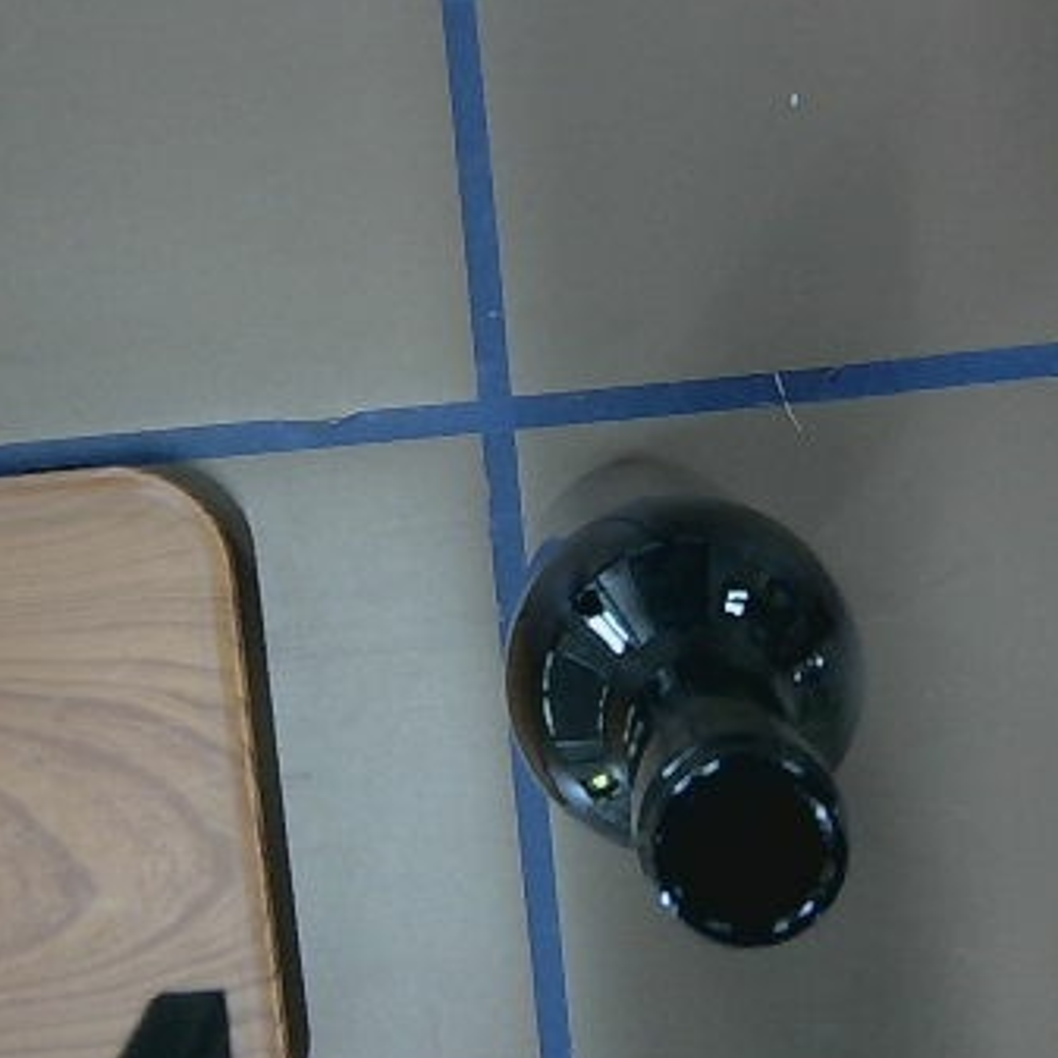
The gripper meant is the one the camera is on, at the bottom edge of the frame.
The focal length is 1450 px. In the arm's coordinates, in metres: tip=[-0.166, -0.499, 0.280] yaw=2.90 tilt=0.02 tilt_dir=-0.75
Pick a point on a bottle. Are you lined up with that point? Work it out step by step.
Bottle: pixel (679, 638)
Going straight down, the gripper lands at: (648, 895)
Error right in the picture ≈ 0.010 m
Error up in the picture ≈ 0.020 m
Picture right, in the arm's axes = (cos(yaw), sin(yaw)) = (cos(2.90), sin(2.90)) = (-0.971, 0.239)
Picture up, in the arm's axes = (-sin(yaw), cos(yaw)) = (-0.239, -0.971)
Move = error right * picture right + error up * picture up = 0.010 * (-0.971, 0.239) + 0.020 * (-0.239, -0.971) = (-0.014, -0.017) m
New position = tip + move = (-0.166, -0.499) + (-0.014, -0.017) = (-0.180, -0.516) m
Length of the move = sqrt((-0.014)^2 + (-0.017)^2) = 0.022 m
Lined up (within 0.02 m)? 0.022 >= 0.02, so no
